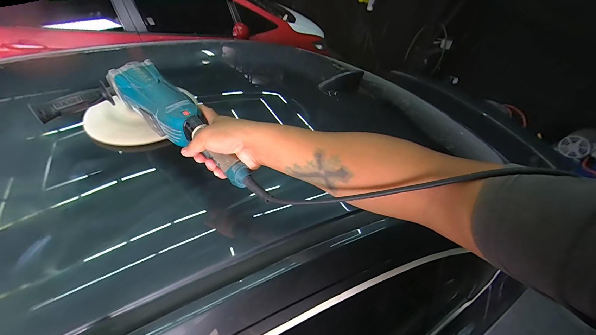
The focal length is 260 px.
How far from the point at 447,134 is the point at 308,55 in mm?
884

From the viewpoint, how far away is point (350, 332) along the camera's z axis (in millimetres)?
858

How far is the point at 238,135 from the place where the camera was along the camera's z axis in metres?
0.351

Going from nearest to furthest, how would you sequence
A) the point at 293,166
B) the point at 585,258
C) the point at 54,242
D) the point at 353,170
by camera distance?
the point at 585,258
the point at 353,170
the point at 293,166
the point at 54,242

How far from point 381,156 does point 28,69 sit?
1136 mm

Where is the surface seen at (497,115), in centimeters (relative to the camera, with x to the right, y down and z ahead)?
(115.9, -30.4, 148.4)

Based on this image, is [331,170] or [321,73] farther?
[321,73]

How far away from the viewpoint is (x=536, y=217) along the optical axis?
0.202 metres

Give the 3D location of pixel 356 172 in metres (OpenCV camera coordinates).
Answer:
(0.071, 0.006, 0.307)

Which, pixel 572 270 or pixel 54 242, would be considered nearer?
pixel 572 270

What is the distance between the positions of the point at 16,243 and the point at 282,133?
1.502 ft

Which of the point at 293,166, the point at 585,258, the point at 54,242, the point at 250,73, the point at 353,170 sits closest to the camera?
the point at 585,258

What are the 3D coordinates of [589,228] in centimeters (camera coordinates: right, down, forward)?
(20.5, 4.3, 18.0)

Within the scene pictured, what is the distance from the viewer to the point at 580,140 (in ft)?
6.339

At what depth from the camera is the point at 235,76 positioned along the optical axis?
2.418 metres

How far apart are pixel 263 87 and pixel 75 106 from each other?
1738 mm

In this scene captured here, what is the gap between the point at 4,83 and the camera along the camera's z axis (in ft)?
2.509

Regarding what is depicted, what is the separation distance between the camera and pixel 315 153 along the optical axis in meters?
0.327

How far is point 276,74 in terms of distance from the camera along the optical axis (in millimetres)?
1899

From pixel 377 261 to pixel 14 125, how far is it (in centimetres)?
85.6

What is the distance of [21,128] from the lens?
57.9 cm

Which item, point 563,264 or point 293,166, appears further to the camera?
point 293,166

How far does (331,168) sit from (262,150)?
10.2 cm
